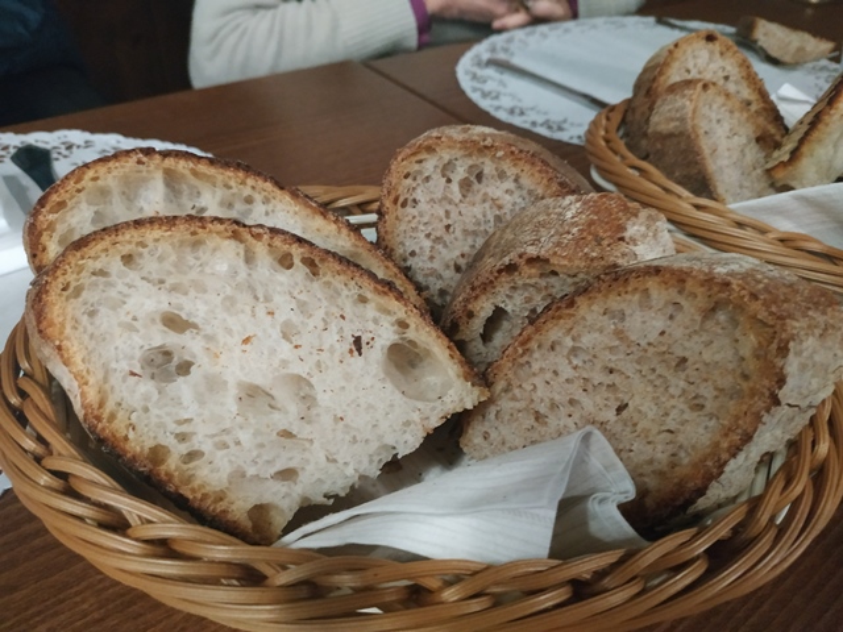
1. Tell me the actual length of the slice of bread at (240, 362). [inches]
approx. 5 inches
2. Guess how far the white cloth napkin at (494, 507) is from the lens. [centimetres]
approx. 29 centimetres
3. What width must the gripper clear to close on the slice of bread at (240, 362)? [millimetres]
approx. 87 millimetres
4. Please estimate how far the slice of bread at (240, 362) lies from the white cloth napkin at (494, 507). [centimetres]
approx. 9 centimetres
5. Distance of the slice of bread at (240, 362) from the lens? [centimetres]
approx. 32 centimetres
